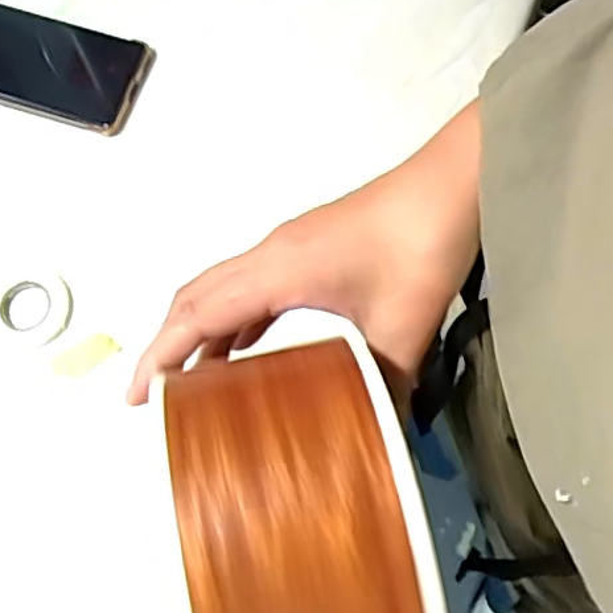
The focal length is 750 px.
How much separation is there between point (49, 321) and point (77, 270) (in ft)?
0.13

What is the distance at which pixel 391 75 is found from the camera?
56.2 cm

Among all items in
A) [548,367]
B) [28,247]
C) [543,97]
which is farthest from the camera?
[28,247]

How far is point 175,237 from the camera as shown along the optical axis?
528 millimetres

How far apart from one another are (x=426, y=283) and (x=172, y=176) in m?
0.32

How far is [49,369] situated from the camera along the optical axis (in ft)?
1.62

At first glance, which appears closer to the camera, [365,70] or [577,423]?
[577,423]

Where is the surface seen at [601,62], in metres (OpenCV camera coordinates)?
(0.081, -0.067, 0.204)

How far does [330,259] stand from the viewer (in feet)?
0.87

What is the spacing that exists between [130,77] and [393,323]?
0.37 meters

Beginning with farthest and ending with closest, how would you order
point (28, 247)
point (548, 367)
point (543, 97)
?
point (28, 247) > point (548, 367) > point (543, 97)

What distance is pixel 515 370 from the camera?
10.81 inches

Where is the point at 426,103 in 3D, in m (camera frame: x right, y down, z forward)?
(0.089, -0.151, 0.559)

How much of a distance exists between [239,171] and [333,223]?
289 mm

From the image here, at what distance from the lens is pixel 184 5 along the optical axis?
568mm

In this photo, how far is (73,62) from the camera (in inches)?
21.96

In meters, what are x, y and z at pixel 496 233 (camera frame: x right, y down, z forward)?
(0.067, -0.026, 0.265)

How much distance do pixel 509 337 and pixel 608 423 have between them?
0.06 m

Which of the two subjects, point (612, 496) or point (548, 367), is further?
point (548, 367)

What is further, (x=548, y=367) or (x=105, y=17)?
(x=105, y=17)

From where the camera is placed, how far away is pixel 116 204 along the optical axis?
20.96 inches

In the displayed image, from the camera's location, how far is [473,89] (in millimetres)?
558

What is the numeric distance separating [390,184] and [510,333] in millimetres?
73
